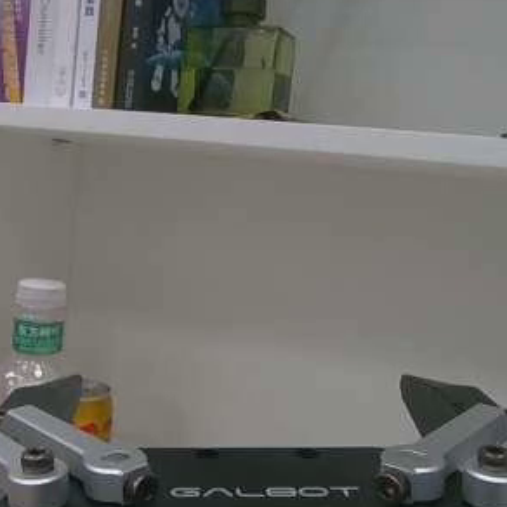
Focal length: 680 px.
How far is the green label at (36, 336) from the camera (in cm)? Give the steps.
True size ≈ 3.8 cm
Edge pixels: (12, 335), (61, 339)
Size in the image = √((61 − 12)² + (339 − 335)²) = 49 px
Distance = focal length × true size ÷ size in the image = 680 × 3.8 ÷ 49 = 52.7 cm
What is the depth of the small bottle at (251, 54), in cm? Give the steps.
True size ≈ 9.0 cm
Edge pixels: (187, 48), (292, 59)
Size in the image = √((292 − 187)² + (59 − 48)²) = 106 px
Distance = focal length × true size ÷ size in the image = 680 × 9.0 ÷ 106 = 57.7 cm
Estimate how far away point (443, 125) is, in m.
0.64
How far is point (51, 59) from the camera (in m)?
0.57
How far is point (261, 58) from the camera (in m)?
0.56
